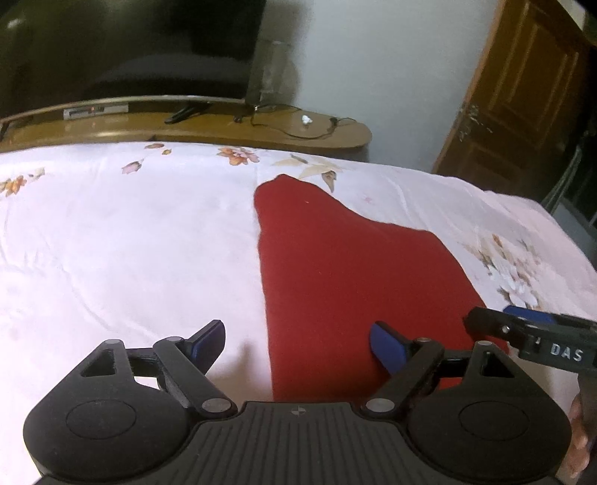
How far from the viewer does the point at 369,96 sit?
1036 millimetres

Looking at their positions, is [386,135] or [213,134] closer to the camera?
[213,134]

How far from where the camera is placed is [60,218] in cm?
24.3

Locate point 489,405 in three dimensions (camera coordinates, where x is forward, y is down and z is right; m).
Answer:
(0.051, 0.038, 0.048)

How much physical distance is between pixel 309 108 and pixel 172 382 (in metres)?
1.18

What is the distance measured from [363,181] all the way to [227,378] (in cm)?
38.4

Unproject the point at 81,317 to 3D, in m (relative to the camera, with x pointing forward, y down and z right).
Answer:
(0.178, 0.051, -0.181)

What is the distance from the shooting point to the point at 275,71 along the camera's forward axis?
32.57 inches

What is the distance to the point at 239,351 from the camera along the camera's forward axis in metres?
0.20

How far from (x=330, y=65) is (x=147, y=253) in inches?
41.36

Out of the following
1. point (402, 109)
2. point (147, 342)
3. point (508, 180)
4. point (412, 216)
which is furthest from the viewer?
point (508, 180)

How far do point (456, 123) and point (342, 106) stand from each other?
540 millimetres

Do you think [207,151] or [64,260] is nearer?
[64,260]

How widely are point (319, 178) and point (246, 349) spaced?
302mm

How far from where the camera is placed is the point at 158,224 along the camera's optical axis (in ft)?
0.91

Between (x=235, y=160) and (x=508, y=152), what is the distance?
143.4 cm

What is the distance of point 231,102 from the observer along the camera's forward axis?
768 millimetres

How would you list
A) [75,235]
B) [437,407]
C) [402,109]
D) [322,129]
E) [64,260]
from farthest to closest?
[402,109] > [322,129] > [75,235] > [64,260] > [437,407]

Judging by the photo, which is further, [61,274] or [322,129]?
[322,129]

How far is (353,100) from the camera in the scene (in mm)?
1043

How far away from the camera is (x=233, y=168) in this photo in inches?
15.56

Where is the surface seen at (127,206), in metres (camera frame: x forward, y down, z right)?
(0.287, -0.060, -0.205)

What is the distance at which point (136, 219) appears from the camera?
27.6 cm
